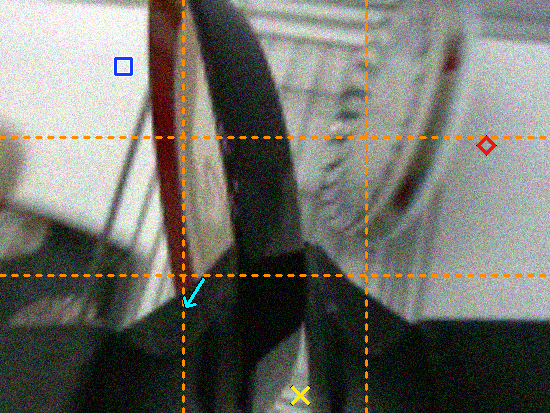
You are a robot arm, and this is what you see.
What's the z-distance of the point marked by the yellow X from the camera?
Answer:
I'd estimate 42.1 centimetres.
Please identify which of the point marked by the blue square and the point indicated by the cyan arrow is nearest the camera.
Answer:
The point indicated by the cyan arrow is nearer.
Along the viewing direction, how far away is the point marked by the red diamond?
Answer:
That's 45.5 centimetres.
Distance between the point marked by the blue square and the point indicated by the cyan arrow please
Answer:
approx 51.6 centimetres
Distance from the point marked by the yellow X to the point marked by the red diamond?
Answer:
I get 30.7 centimetres.
